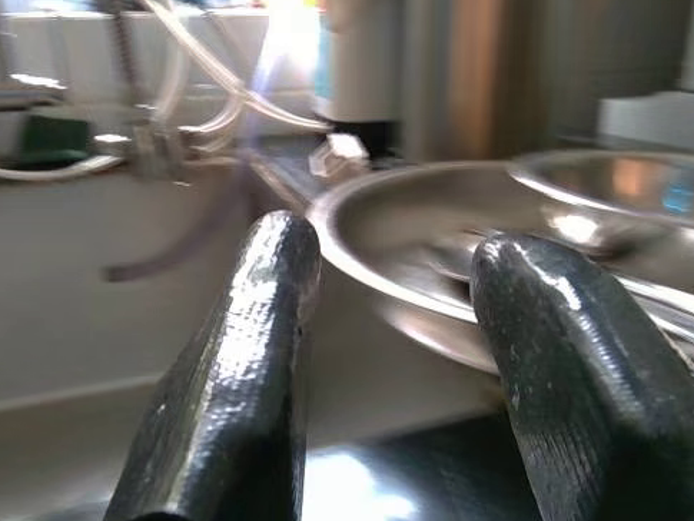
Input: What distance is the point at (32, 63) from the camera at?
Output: 487mm.
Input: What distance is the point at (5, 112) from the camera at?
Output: 500mm.
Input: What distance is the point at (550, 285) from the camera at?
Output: 76mm.
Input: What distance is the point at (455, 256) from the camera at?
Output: 241mm.
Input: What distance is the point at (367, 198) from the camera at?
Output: 259mm.
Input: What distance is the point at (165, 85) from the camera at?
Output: 534mm.
